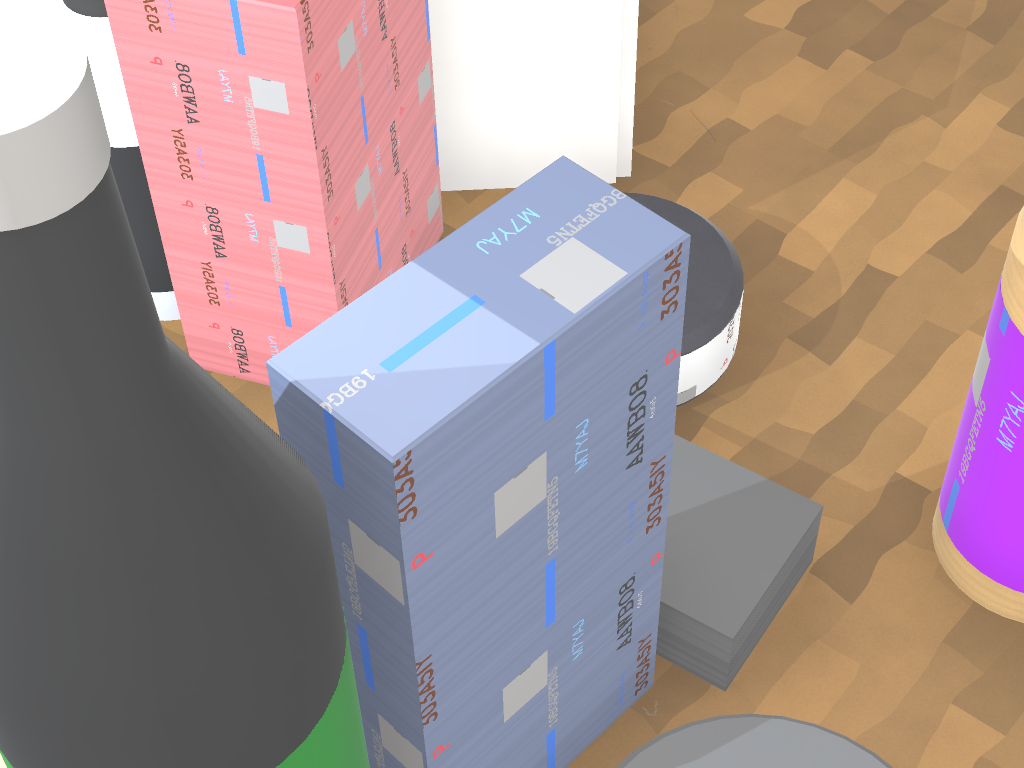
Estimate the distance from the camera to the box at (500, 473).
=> 369 mm
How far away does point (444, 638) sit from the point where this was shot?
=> 392 mm
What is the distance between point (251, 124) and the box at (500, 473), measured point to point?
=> 185 mm
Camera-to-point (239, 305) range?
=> 573 mm
